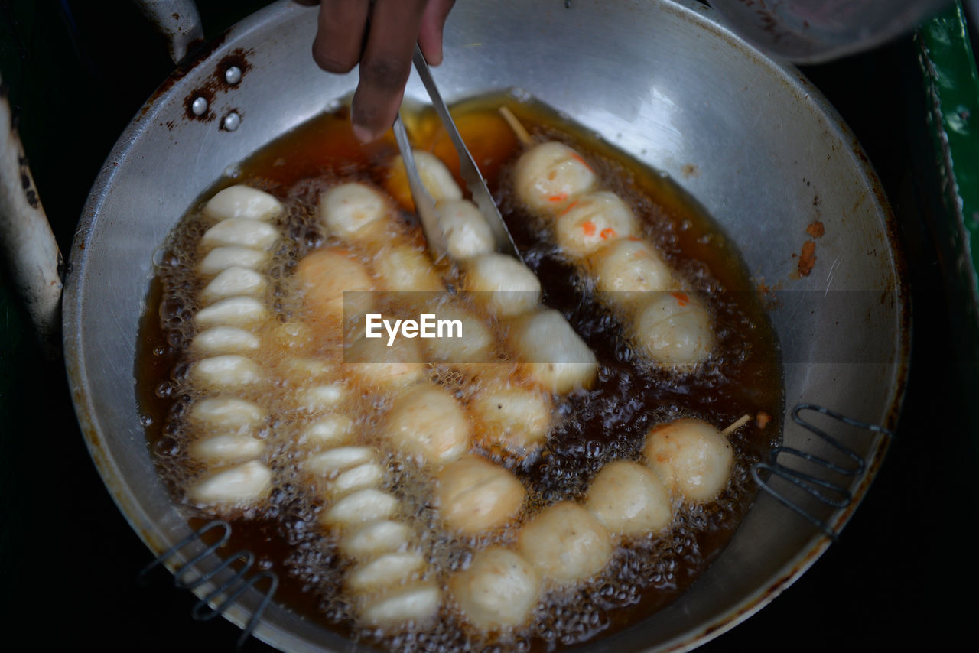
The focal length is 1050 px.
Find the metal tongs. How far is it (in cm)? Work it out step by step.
Location: (465, 170)
Edge pixels: (416, 44), (518, 259)
Span in the image = √((518 - 416)² + (259 - 44)²) = 238 px
Physical span ≈ 12.2 cm
Distance = focal length × physical span / span in the image = 1050 × 12.2 / 238 = 53.8 cm
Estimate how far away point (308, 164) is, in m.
0.578
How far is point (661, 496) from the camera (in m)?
0.473
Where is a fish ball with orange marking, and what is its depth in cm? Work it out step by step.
Location: (496, 589)
Edge pixels: (453, 596), (539, 583)
Span in the image = √((539 - 453)² + (596 - 583)²) = 87 px
Physical span ≈ 3.7 cm
Distance = focal length × physical span / span in the image = 1050 × 3.7 / 87 = 44.7 cm
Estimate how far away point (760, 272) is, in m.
0.554
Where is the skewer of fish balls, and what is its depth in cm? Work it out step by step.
Location: (231, 349)
Edge pixels: (226, 508), (240, 185)
Span in the image = √((240 - 226)² + (508 - 185)²) = 323 px
Physical span ≈ 15.3 cm
Distance = focal length × physical span / span in the image = 1050 × 15.3 / 323 = 49.7 cm
